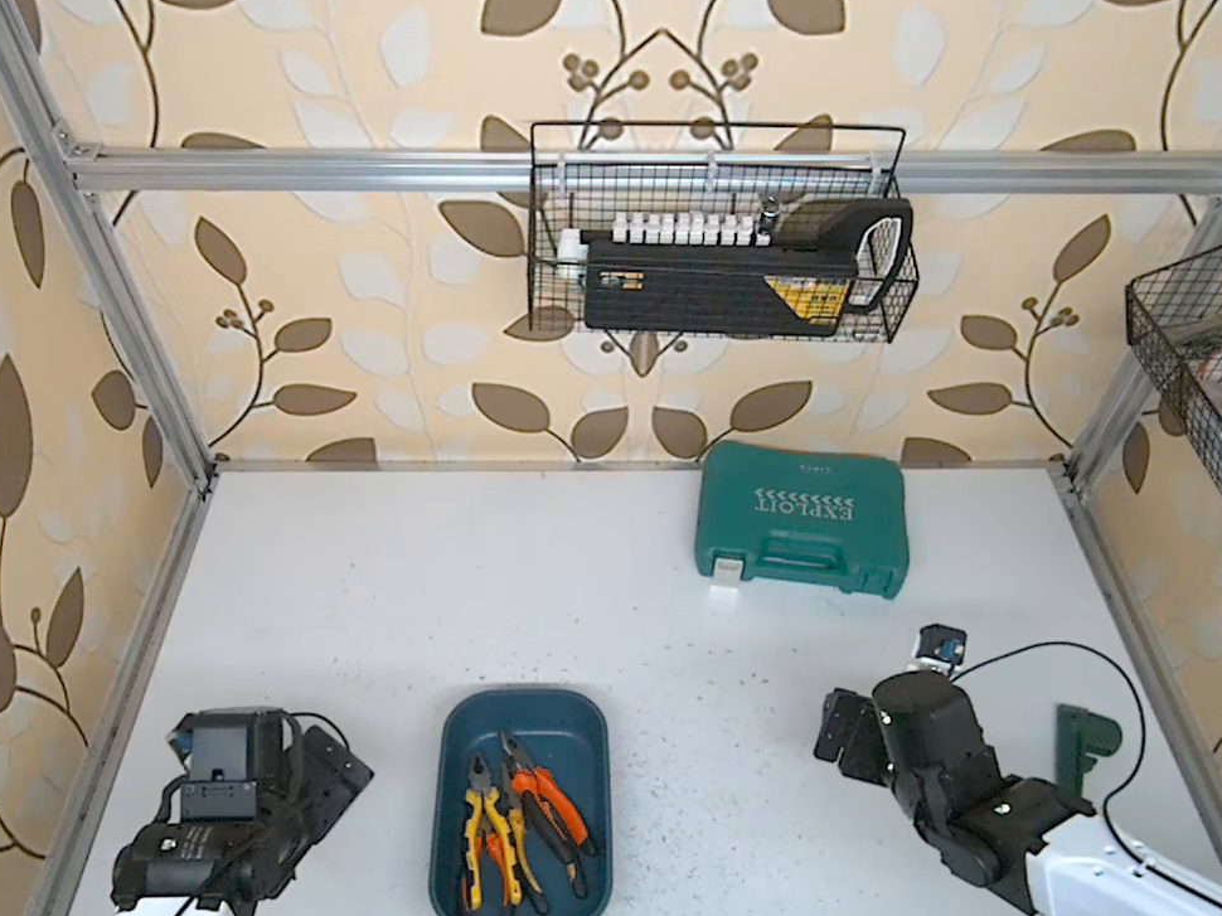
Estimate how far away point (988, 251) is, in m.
1.02
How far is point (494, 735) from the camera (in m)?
0.97
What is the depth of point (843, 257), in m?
0.85
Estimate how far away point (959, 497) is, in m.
1.21
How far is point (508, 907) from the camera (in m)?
0.85
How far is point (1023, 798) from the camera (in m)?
0.64
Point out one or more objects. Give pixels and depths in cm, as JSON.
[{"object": "large orange handled pliers", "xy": [546, 800], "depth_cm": 91.7}, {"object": "black yellow tool box", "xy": [799, 282], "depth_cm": 85.3}, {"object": "green handled scraper tool", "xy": [1081, 737], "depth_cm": 95.9}, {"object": "green plastic tool case", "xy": [764, 512], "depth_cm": 112.2}]
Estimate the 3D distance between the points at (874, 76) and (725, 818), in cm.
73.2
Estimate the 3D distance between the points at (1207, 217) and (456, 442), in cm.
89.6
